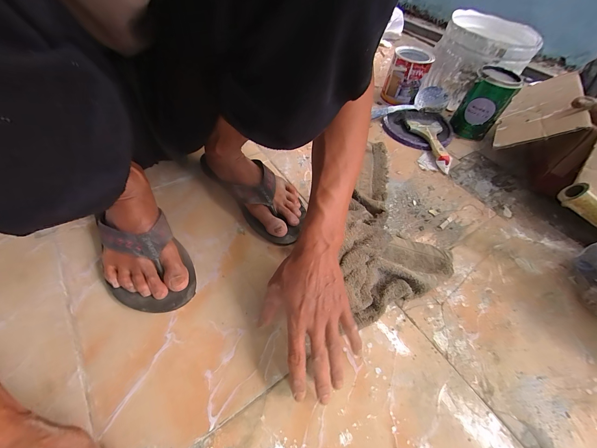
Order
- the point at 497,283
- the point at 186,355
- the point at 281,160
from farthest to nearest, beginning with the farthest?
the point at 281,160
the point at 497,283
the point at 186,355

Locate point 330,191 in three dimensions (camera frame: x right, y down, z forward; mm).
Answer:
(40, -41, 328)

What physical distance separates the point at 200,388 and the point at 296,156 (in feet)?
1.527

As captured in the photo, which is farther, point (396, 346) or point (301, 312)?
point (396, 346)

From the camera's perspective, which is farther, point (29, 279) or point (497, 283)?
point (497, 283)

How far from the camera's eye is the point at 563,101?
57.0cm

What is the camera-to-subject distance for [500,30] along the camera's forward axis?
77.1cm

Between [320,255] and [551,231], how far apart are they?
1.751ft

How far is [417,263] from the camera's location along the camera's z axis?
446 mm

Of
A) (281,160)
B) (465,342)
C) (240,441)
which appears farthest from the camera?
(281,160)

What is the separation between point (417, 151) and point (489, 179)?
6.70 inches

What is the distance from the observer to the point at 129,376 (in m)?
0.325

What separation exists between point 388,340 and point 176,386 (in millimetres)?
287

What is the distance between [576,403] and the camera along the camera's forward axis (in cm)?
34.4

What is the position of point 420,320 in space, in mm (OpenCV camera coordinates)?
(186, 146, 395)

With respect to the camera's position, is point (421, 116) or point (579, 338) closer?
point (579, 338)

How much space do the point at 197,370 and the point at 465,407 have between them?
0.347 metres

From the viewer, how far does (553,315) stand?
1.384 ft

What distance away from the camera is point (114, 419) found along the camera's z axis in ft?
0.977

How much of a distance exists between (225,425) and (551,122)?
78.2cm

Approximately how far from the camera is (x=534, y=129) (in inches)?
21.93

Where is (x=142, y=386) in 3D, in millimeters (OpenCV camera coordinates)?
(-191, 199, 319)

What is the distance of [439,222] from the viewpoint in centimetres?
51.1
